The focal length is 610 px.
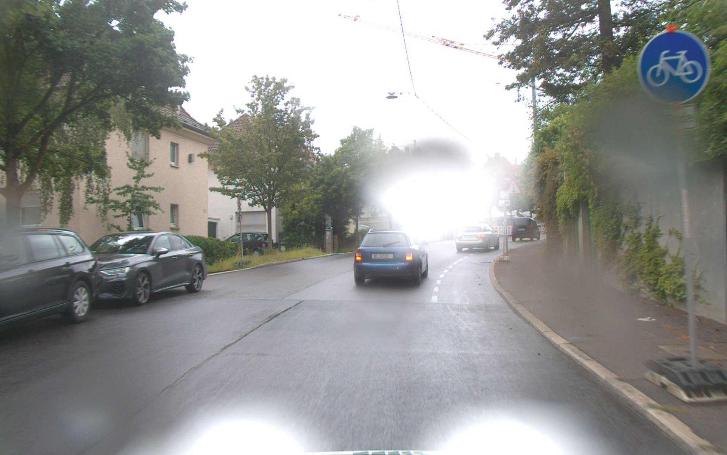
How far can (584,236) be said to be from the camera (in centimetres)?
1771

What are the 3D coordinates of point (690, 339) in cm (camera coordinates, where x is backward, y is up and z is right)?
(-739, -133, 388)

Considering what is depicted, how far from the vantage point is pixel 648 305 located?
10.3 m

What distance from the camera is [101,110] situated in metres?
14.7

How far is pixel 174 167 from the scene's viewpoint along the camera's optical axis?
3041 centimetres

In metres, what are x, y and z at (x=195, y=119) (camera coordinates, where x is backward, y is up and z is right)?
(-33.30, 5.42, -9.48)

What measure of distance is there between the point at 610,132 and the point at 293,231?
28885mm

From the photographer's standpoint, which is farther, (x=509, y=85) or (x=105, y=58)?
(x=509, y=85)

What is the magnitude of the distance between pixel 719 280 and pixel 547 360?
3.66 meters

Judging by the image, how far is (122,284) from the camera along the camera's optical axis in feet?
38.1

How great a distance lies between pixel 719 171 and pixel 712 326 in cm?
220

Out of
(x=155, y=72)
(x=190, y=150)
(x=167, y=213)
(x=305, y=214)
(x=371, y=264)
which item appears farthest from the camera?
(x=305, y=214)

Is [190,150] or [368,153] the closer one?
[190,150]

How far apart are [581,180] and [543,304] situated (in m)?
3.93

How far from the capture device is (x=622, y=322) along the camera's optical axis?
8.75 metres

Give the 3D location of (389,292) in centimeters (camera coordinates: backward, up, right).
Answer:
(-1418, -151, 46)

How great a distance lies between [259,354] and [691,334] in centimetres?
535

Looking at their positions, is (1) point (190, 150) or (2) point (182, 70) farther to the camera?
(1) point (190, 150)

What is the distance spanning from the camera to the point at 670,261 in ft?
34.5

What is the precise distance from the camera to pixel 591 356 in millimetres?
6742

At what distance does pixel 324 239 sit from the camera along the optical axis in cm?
4358

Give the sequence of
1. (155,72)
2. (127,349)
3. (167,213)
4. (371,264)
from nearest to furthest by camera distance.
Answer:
(127,349) → (155,72) → (371,264) → (167,213)

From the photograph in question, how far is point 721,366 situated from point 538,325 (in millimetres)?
4104
